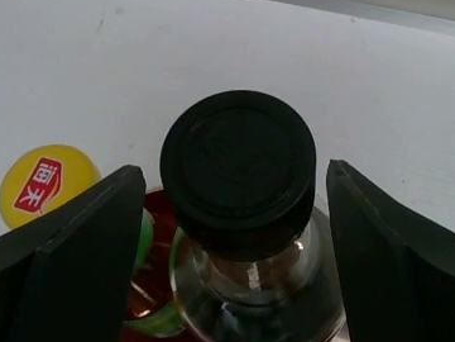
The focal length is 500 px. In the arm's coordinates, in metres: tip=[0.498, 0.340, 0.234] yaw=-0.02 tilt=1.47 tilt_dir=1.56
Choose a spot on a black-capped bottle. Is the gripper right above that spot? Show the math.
Black-capped bottle: pixel (238, 150)
Spot straight below the gripper: (234, 174)
Gap right in the image ≈ 0.005 m
Gap up in the image ≈ -0.013 m, ignoring height (the point only appears above the landing spot because of the viewpoint)
Image right, in the arm's axes = (cos(yaw), sin(yaw)) = (cos(-0.02), sin(-0.02)) = (1.000, -0.020)
Image up, in the arm's axes = (-sin(yaw), cos(yaw)) = (0.020, 1.000)
Move = gap right × image right + gap up × image up = 0.005 × (1.000, -0.020) + (-0.013) × (0.020, 1.000) = (0.005, -0.013) m
Goal = tip + move = (0.498, 0.340) + (0.005, -0.013) = (0.503, 0.327) m
Distance to move = √(0.005² + (-0.013)²) = 0.014 m
Lined up (within 0.02 m)? 0.014 < 0.02, so yes
